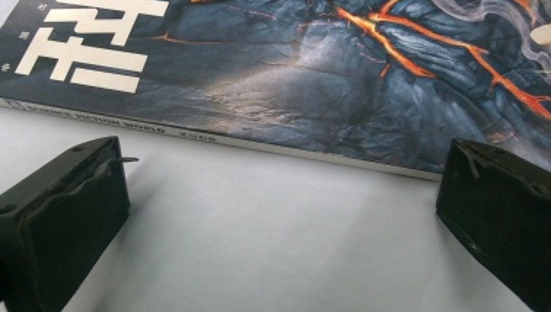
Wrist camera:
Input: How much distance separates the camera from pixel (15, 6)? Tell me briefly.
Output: Depth: 4.5 inches.
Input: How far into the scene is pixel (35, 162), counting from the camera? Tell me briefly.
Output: Depth: 3.6 inches.
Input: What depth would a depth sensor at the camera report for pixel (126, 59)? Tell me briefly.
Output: About 4.1 inches from the camera.
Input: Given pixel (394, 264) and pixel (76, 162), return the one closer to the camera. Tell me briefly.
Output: Pixel (76, 162).
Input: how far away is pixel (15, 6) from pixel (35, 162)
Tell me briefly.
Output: approx 2.7 inches
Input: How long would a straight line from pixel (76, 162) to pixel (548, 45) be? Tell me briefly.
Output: About 6.1 inches, straight-line.
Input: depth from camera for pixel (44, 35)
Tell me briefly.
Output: I'd say 4.3 inches.
